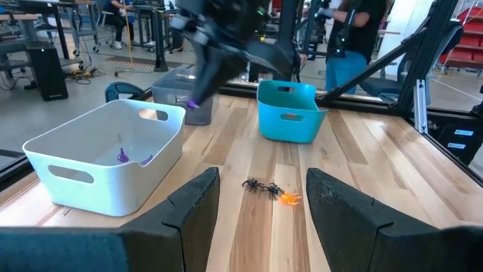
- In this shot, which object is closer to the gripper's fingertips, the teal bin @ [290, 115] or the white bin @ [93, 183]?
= white bin
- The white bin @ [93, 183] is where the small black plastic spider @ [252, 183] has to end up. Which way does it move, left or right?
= left
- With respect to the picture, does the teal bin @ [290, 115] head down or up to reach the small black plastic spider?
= down
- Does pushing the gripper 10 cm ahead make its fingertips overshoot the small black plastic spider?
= Nope.
